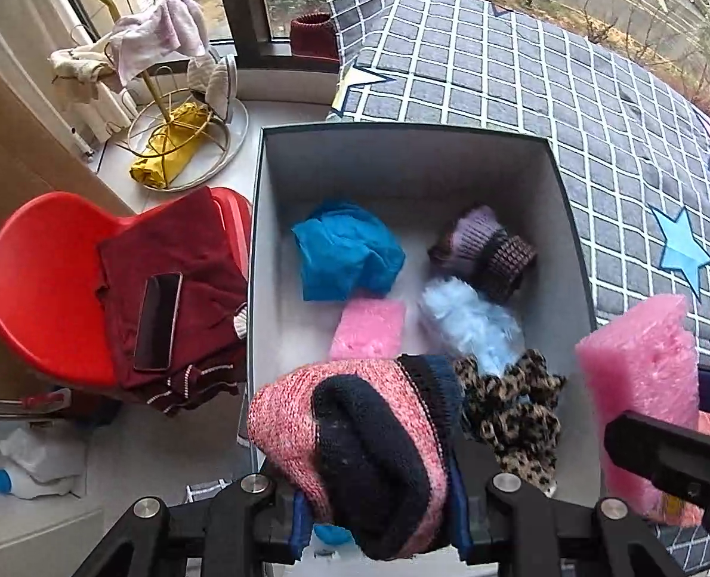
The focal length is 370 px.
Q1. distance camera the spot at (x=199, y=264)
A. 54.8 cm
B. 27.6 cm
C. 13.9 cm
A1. A

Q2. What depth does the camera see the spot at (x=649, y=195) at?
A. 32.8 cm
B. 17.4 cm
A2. A

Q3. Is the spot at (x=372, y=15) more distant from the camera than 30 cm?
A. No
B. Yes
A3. B

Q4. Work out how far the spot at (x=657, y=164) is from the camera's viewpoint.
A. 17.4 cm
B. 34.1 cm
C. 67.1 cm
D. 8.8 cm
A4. B

